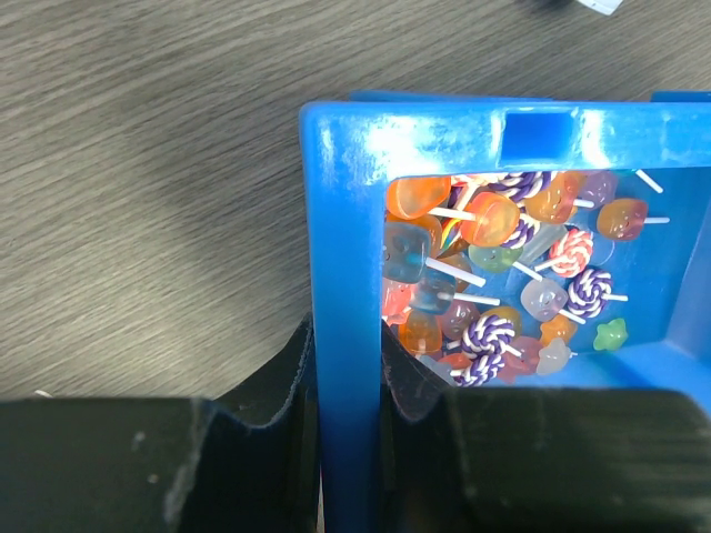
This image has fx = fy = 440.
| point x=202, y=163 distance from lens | 16.0 centimetres |
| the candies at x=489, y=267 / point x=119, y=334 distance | 16.1 centimetres |
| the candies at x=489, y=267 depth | 20.4 centimetres |
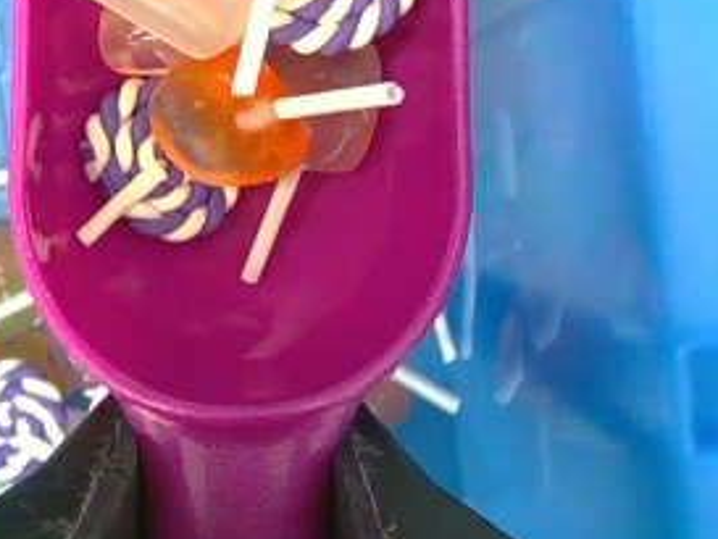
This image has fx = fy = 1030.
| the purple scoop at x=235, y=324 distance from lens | 13.1 centimetres |
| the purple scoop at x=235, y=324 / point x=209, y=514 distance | 2.6 centimetres |
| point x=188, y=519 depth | 11.6 centimetres |
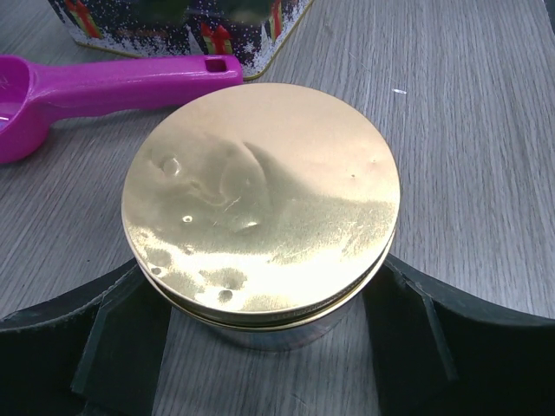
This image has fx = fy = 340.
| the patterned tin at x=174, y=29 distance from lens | 21.1 centimetres |
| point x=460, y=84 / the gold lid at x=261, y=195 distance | 17.8 centimetres |
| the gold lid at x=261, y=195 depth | 9.4 centimetres |
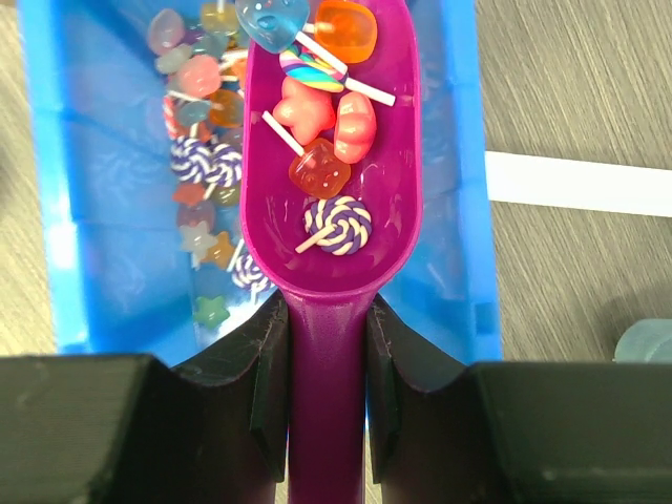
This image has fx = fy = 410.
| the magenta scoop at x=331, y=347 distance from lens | 11.7 centimetres |
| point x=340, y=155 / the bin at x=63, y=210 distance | 9.3 centimetres |
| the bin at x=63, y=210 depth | 13.4 centimetres |
